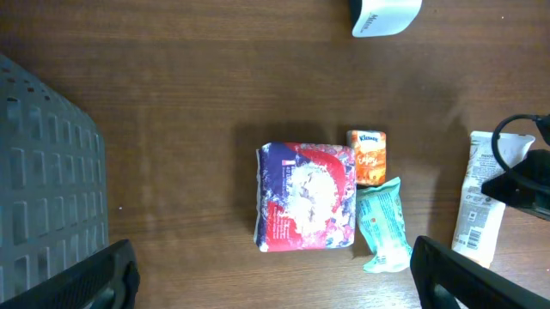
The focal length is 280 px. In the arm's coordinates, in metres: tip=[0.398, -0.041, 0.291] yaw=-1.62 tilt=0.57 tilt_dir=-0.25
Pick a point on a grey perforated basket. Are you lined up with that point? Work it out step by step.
Grey perforated basket: pixel (54, 230)
Going straight down, the gripper lands at: (248, 201)
Error right in the picture ~ -0.166 m
Error up in the picture ~ -0.017 m
Picture right, in the arm's axes = (cos(yaw), sin(yaw)) = (cos(-1.62), sin(-1.62)) = (-0.049, -0.999)
Picture up, in the arm's axes = (-sin(yaw), cos(yaw)) = (0.999, -0.049)
Move = error right * picture right + error up * picture up = -0.166 * (-0.049, -0.999) + (-0.017) * (0.999, -0.049) = (-0.009, 0.167) m
New position = tip + move = (0.398, -0.041) + (-0.009, 0.167) = (0.389, 0.126) m
Length of the move = sqrt((-0.009)**2 + 0.167**2) = 0.167 m
Lined up (within 0.02 m)? 0.167 >= 0.02, so no
